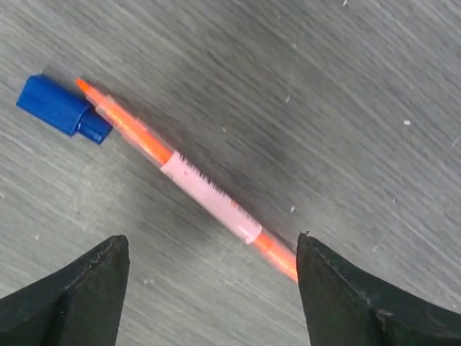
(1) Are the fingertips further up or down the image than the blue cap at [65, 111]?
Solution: down
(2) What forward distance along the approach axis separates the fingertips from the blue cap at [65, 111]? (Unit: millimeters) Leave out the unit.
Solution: 38
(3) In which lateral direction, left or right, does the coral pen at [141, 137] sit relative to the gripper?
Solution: left
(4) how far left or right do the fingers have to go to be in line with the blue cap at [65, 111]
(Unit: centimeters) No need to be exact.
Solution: left: 5
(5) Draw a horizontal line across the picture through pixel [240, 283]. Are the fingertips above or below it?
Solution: above
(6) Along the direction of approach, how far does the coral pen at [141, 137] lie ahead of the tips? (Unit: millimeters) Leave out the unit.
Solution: 36
